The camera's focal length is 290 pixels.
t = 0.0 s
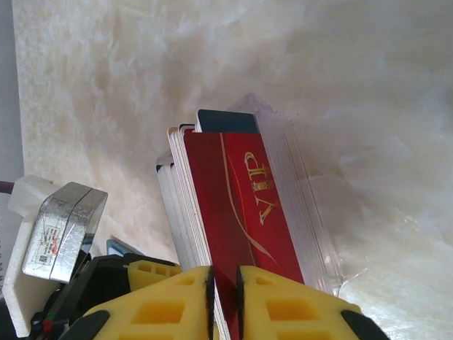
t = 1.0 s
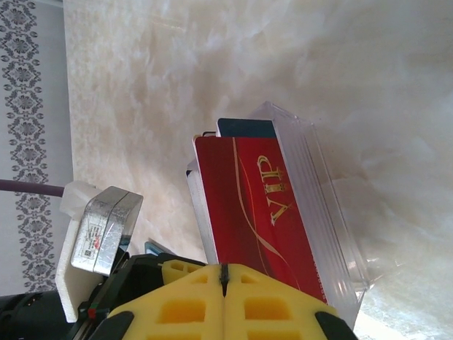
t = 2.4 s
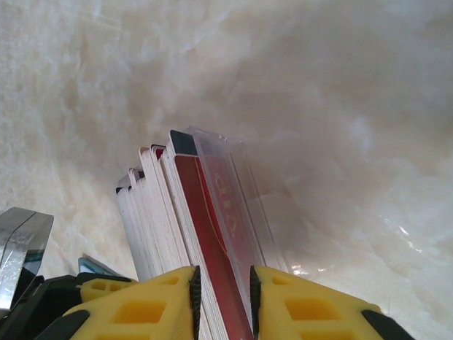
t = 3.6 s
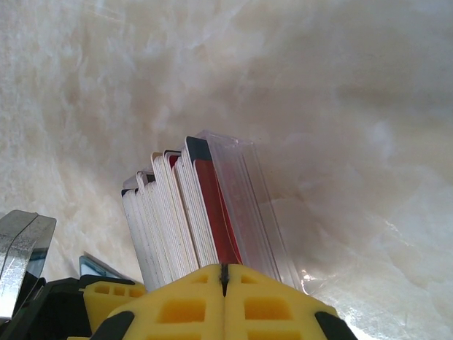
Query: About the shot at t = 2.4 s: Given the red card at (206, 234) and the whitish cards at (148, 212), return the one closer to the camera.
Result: red card
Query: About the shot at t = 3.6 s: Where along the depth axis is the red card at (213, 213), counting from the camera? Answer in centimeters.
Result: 11.6
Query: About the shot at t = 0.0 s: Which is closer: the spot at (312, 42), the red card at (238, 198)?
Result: red card at (238, 198)
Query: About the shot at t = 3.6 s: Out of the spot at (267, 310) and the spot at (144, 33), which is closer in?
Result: spot at (267, 310)
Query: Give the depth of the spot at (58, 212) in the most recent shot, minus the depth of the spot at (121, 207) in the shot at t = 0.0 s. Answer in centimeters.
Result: 5.1
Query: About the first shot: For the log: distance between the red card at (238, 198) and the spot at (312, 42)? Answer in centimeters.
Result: 10.3
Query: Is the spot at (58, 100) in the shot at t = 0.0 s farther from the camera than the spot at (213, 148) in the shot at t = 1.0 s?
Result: yes
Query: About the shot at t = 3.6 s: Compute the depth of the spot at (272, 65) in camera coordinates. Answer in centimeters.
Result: 16.4
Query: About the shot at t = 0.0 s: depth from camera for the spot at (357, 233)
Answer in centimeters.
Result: 15.4
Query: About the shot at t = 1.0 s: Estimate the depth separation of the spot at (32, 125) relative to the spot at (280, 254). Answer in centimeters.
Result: 53.6
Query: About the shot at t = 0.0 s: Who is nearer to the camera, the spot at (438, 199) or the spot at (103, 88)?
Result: spot at (438, 199)
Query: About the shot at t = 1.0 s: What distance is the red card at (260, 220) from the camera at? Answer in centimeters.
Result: 12.2
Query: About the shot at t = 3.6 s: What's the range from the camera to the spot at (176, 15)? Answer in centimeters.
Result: 20.6
